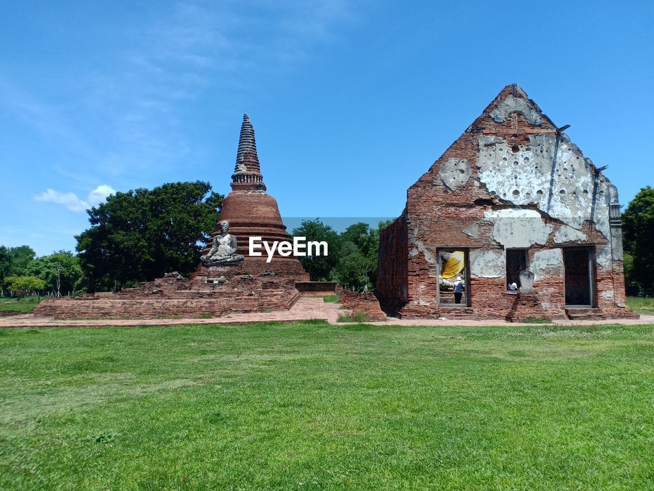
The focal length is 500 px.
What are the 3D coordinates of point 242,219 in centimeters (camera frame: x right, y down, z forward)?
(-532, -163, 3131)

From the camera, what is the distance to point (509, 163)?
14322 mm

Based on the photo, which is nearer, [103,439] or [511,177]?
[103,439]

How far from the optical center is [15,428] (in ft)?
13.2

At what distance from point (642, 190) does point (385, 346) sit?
2943 centimetres

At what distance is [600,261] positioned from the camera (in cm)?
1414

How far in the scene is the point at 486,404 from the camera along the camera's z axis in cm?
451

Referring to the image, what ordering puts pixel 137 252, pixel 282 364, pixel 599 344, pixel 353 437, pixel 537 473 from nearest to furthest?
1. pixel 537 473
2. pixel 353 437
3. pixel 282 364
4. pixel 599 344
5. pixel 137 252

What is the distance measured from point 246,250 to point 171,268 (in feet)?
31.7

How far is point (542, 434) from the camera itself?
368 centimetres

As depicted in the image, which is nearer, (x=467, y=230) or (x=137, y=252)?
(x=467, y=230)

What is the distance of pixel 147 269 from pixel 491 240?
28618 mm

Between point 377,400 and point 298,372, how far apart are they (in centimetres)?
169

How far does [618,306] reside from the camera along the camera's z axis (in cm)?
1402

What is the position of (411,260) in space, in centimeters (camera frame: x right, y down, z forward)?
(239, 43, 1403)

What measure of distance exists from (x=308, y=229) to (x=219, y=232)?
13.2 meters

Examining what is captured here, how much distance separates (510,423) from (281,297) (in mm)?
13314

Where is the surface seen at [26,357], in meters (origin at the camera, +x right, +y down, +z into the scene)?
(-4.60, 1.71, 7.65)

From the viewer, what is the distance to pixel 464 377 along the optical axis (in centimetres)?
566

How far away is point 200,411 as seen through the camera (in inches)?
173

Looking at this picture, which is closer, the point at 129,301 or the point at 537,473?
the point at 537,473

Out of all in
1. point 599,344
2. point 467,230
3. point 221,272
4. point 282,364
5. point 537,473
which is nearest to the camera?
point 537,473

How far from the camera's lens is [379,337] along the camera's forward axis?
9942 millimetres
